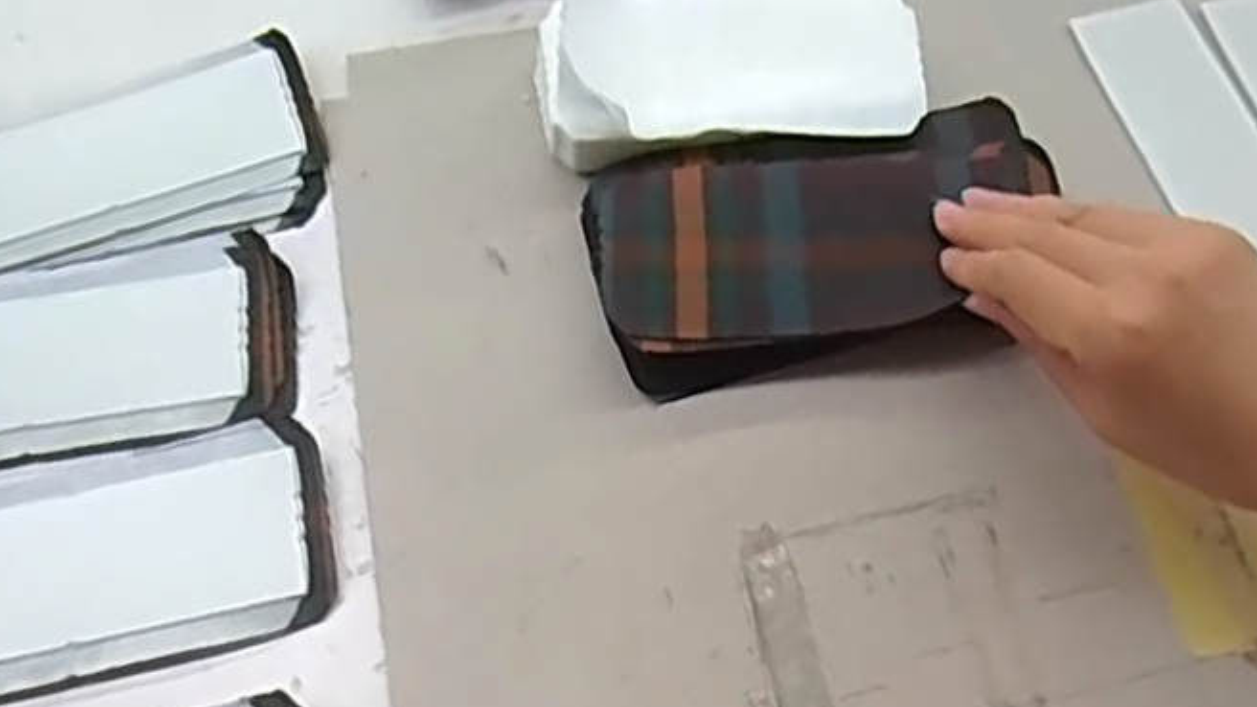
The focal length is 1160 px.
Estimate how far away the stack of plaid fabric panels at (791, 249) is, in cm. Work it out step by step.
Edge pixels: (597, 295), (1051, 167)
Real size ≈ 17.7 cm
Size in the image = √((1051 - 597)² + (295 - 167)²) = 472 px
Depth = focal length · real size / size in the image = 1160 · 17.7 / 472 = 43.5 cm
